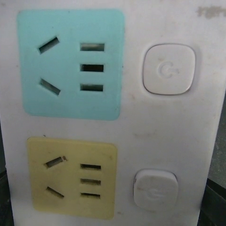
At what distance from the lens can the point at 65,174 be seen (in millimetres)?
73

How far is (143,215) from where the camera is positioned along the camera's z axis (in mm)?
75

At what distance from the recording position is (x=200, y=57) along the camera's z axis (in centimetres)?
6.0

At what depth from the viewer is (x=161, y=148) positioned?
6.8cm

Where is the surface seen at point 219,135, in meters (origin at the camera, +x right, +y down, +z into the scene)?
(0.055, 0.012, 0.100)

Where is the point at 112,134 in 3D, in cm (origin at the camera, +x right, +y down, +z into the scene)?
(0.0, 0.8, 6.7)

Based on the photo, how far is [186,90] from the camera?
62mm

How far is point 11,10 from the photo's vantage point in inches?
2.30

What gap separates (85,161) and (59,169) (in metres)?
0.012

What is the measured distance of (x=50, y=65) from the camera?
0.205 ft

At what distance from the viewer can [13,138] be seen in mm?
71

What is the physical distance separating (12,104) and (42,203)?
0.136ft

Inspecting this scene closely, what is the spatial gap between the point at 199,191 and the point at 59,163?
0.181 ft

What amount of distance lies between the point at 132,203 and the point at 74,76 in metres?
0.054
